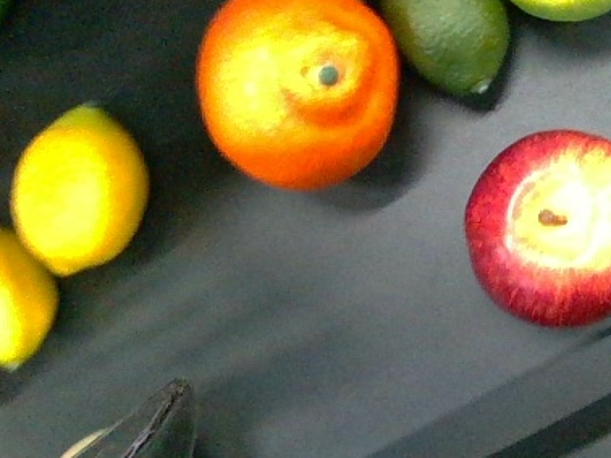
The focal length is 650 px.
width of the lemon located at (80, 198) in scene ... 0.080 m
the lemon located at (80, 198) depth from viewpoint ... 0.325 m
